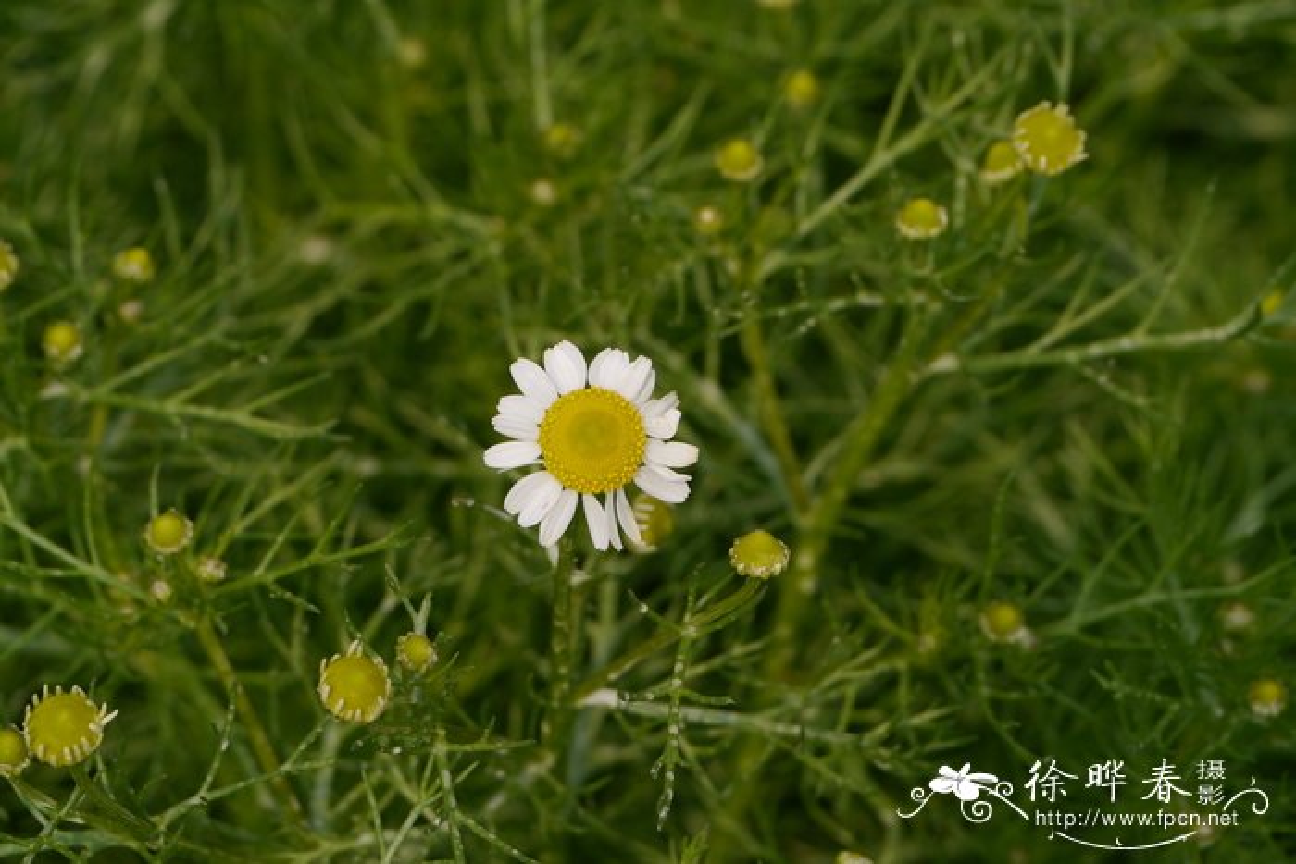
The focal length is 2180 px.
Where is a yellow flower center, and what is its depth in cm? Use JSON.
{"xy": [593, 441], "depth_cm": 20.5}
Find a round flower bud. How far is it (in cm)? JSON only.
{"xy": [63, 726], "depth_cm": 20.0}
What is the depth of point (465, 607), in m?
0.26
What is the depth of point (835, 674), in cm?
23.3
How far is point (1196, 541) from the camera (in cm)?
24.7
